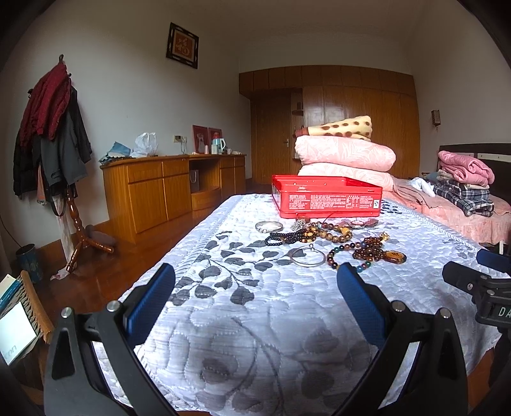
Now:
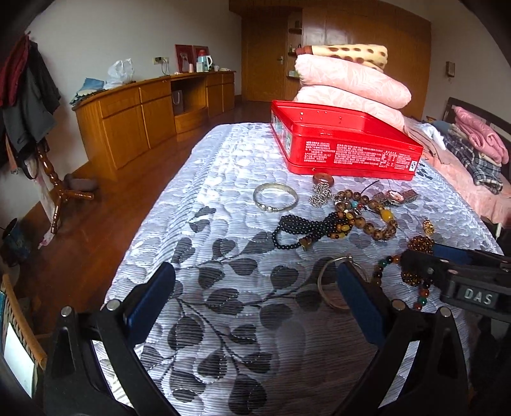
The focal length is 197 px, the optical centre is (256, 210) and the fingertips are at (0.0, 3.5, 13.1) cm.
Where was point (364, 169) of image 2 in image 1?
[334, 211]
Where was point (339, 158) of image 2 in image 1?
[313, 205]
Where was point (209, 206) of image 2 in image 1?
[227, 230]
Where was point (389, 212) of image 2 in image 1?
[347, 229]
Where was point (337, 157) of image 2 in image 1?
[312, 204]
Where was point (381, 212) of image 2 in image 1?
[341, 230]
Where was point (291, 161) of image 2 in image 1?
[281, 210]
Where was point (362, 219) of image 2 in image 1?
[324, 231]
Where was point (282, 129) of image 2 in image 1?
[277, 193]
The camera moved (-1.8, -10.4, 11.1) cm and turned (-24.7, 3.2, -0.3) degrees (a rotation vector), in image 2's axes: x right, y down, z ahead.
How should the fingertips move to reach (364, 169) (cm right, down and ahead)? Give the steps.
Same point in image 1: (334, 211)
Lens distortion: too large to triangulate
Depth by eye ≈ 26.0 cm
Right of the camera ≈ 16.2 cm
Down from the camera ≈ -6.2 cm
From the fingertips = (right, down, depth) − fingertips = (16.2, -6.2, 26.0) − (0.0, 3.5, 13.1) = (16.2, -9.7, 12.9) cm
Between the fingers? no
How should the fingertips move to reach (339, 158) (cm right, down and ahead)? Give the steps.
Same point in image 1: (313, 205)
Lens distortion: too large to triangulate
Depth by eye ≈ 24.9 cm
Right of the camera ≈ 11.4 cm
Down from the camera ≈ -7.2 cm
From the fingertips = (right, down, depth) − fingertips = (11.4, -7.2, 24.9) − (0.0, 3.5, 13.1) = (11.4, -10.7, 11.8) cm
Between the fingers? no
